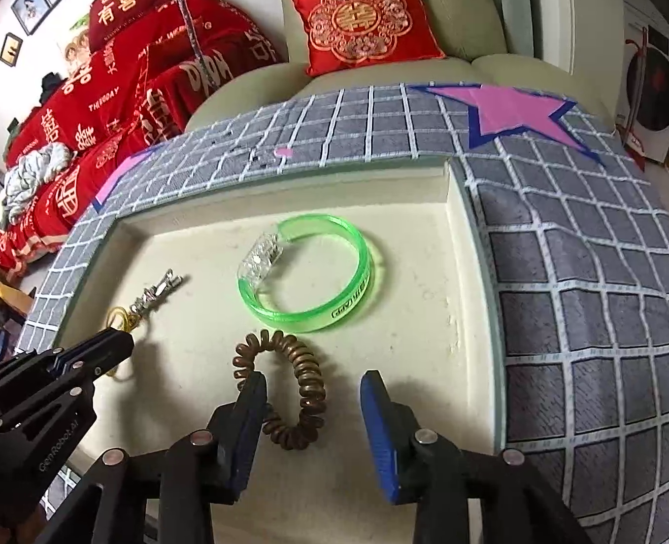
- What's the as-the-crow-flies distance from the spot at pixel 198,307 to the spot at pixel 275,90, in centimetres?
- ~69.8 cm
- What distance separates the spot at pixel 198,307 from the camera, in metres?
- ~0.182 m
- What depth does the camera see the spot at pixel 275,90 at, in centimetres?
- ~67.3 cm
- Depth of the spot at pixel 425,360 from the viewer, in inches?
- ~5.3 in
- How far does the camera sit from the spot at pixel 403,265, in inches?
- ~6.7 in
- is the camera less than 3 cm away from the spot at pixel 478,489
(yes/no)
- no
